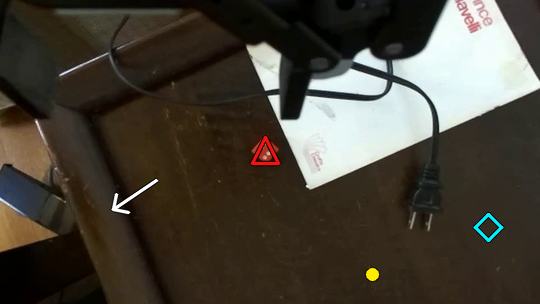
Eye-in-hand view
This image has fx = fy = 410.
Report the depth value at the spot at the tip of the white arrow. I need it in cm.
About 31.8 centimetres.
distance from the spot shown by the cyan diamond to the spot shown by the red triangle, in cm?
I get 18.1 centimetres.
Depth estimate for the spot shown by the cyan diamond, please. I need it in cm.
Its depth is about 32.7 centimetres.
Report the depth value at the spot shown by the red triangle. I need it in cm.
The spot shown by the red triangle sits about 32.8 centimetres away.
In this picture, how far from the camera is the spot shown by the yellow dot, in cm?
The spot shown by the yellow dot sits about 32.6 centimetres away.
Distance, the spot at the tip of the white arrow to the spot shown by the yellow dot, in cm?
roughly 20.8 centimetres
